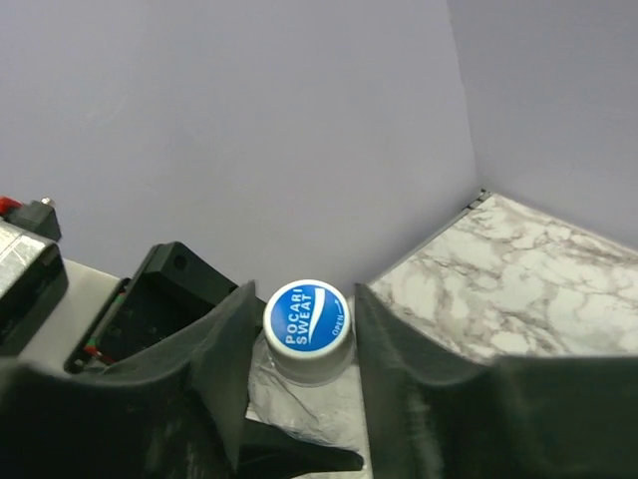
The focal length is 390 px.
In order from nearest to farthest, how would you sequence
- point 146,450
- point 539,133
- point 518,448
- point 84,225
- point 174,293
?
point 518,448
point 146,450
point 174,293
point 84,225
point 539,133

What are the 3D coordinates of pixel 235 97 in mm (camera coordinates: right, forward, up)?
(-121, 547, 204)

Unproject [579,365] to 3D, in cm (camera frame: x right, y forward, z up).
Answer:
(2.2, 3.3, -1.1)

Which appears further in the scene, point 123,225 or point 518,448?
point 123,225

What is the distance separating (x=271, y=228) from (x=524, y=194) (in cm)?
50.8

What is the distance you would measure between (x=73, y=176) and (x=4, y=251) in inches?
16.81

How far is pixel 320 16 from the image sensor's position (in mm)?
554

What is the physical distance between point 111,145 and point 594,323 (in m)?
0.725

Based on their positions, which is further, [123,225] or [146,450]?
[123,225]

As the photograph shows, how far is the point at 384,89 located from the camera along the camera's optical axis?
656 mm

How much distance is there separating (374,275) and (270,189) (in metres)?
0.325

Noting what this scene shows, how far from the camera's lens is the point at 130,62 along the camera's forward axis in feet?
1.542

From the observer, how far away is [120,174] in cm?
52.0

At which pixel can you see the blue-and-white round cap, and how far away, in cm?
(307, 330), 12.5 cm

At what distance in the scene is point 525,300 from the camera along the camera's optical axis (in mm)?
642

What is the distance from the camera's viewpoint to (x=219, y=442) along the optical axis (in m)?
0.104

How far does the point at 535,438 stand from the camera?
0.111 ft

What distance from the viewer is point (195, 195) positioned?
1.907 ft
